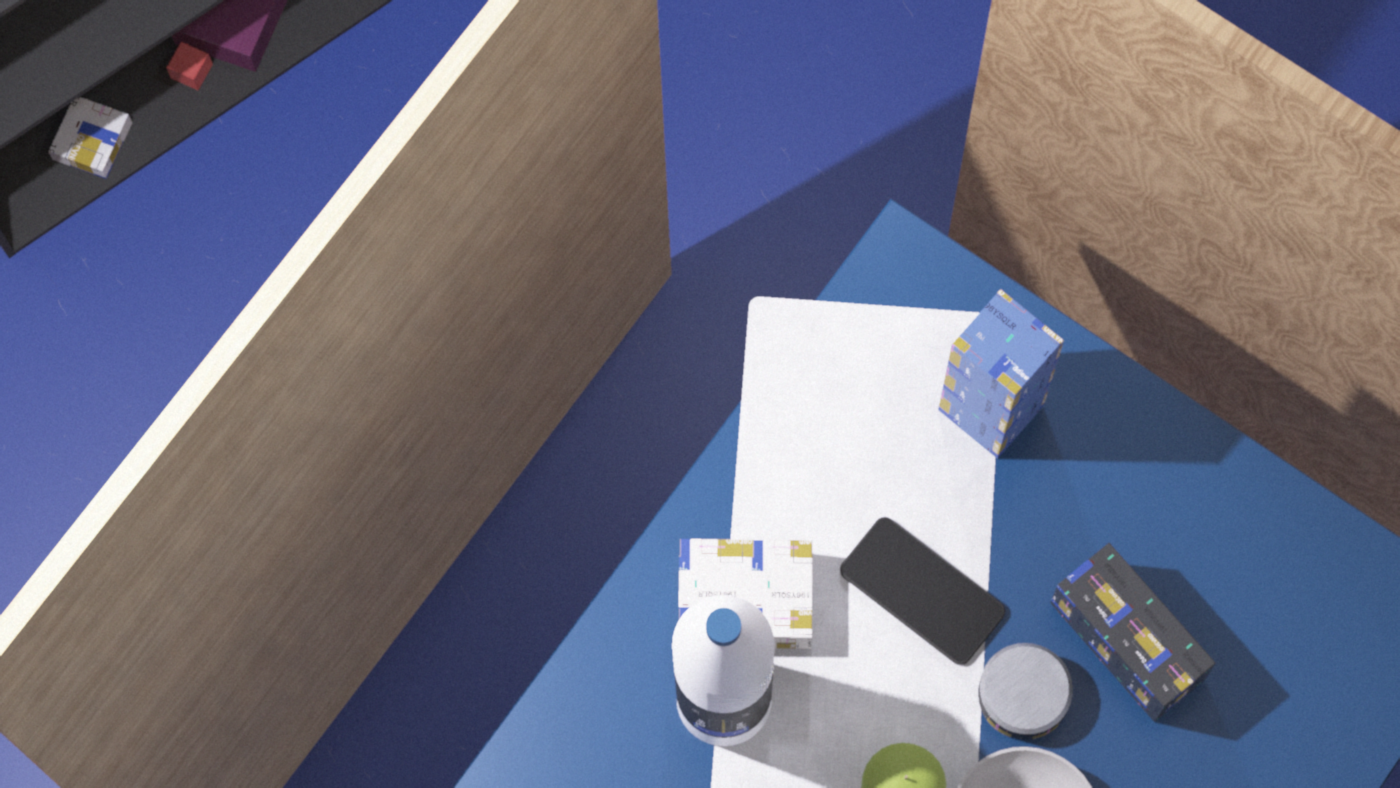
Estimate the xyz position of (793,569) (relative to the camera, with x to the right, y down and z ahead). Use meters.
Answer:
(0.086, 0.162, 3.104)

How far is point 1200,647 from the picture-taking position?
3.054 meters

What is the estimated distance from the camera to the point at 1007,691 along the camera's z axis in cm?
308.5

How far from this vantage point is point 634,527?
3936mm

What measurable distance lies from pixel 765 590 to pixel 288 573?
51.4 cm

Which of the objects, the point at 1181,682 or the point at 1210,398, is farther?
the point at 1210,398

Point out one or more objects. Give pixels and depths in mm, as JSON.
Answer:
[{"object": "box", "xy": [999, 373], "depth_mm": 2990}]

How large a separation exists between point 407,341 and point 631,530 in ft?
2.621

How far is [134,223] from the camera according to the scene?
13.286ft

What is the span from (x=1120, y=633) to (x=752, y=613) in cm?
37.9

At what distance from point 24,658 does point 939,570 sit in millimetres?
870

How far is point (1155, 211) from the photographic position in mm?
3345

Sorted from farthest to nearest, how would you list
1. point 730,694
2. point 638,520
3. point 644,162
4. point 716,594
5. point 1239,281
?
point 638,520 → point 644,162 → point 1239,281 → point 716,594 → point 730,694

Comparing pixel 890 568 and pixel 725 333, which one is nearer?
pixel 890 568

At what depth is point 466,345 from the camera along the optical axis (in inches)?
133.41

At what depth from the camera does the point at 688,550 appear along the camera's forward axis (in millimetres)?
3110

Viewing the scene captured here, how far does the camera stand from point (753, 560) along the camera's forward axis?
3107 millimetres

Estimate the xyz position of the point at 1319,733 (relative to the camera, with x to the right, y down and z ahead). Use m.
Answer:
(0.571, 0.313, 3.107)
